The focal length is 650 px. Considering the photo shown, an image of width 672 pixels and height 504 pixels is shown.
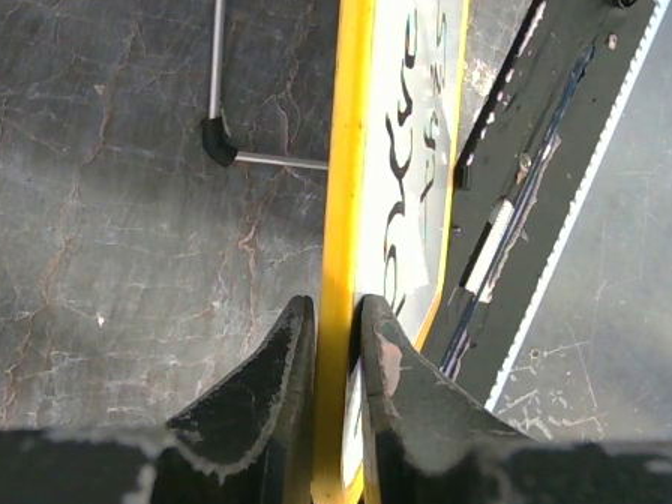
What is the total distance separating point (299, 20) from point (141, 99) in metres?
0.096

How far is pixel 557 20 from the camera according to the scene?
1.487 ft

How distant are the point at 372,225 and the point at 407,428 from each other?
0.062 m

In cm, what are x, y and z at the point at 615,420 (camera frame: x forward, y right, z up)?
(58.0, 25.0, -15.1)

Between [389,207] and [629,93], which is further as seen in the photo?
[629,93]

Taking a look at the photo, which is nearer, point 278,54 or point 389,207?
point 389,207

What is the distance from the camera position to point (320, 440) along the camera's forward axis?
129 mm

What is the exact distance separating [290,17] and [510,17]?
17.3 cm

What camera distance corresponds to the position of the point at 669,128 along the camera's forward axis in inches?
21.98

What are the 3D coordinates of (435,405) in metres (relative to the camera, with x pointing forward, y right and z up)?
(0.086, 0.013, -0.020)

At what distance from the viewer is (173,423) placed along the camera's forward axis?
0.264ft

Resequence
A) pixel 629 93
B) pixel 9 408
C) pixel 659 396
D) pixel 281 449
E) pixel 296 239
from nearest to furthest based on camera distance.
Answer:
pixel 281 449 → pixel 9 408 → pixel 296 239 → pixel 629 93 → pixel 659 396

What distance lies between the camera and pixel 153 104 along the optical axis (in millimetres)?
302

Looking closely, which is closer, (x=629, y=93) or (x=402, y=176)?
(x=402, y=176)

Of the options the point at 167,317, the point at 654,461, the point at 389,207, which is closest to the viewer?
the point at 654,461

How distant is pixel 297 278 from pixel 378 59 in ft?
0.809

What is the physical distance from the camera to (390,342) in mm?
112

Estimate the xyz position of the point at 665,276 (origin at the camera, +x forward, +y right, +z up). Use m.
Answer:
(0.592, 0.303, -0.023)

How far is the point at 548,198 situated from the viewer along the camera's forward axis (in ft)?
1.560

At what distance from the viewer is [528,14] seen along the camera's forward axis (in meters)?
0.441

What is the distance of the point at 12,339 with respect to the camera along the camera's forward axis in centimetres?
28.5

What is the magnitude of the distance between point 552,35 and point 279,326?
1.327 ft

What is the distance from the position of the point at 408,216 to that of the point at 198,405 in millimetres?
112
